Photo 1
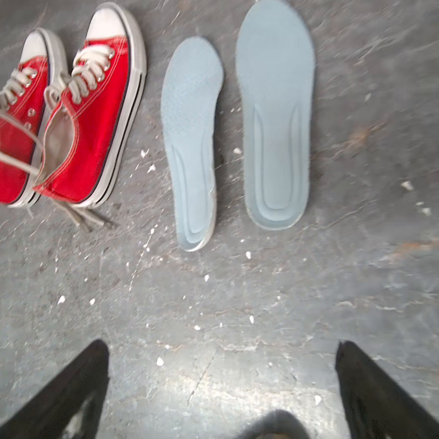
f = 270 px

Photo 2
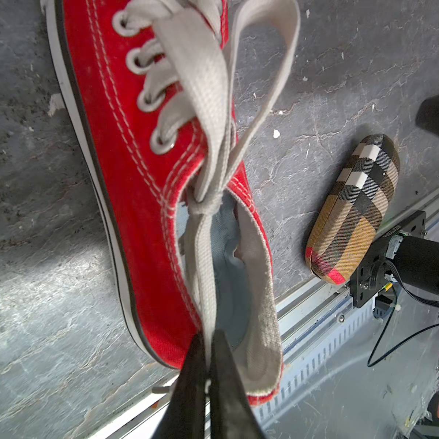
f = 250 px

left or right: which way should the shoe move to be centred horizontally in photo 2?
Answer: right
